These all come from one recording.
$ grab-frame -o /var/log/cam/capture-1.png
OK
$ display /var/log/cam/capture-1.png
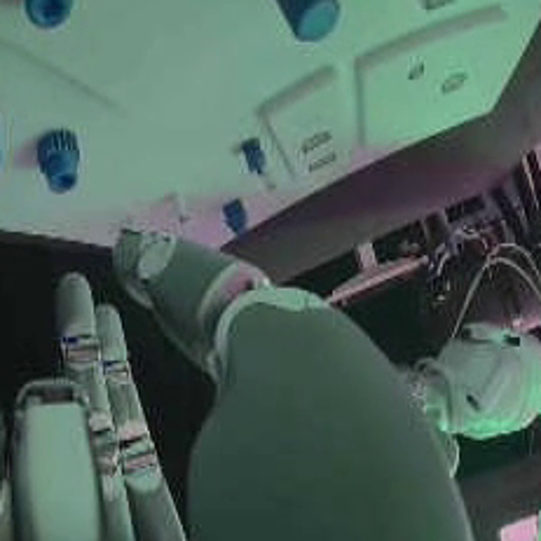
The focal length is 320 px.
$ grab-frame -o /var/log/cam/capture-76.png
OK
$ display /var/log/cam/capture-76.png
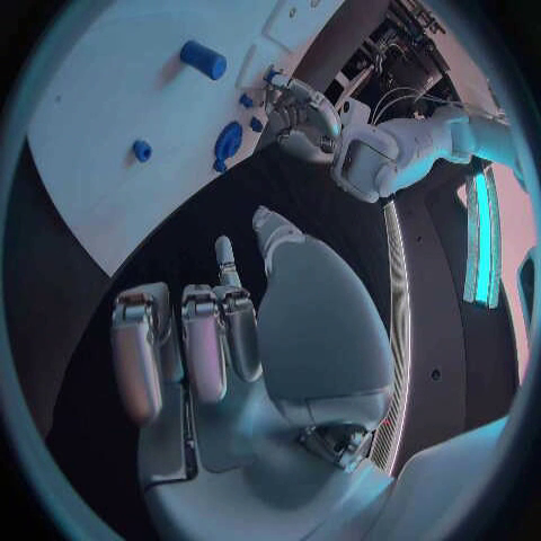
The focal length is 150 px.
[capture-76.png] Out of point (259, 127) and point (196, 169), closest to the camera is point (196, 169).
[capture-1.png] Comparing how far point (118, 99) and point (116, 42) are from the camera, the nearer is point (116, 42).
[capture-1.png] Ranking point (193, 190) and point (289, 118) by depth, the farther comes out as point (193, 190).
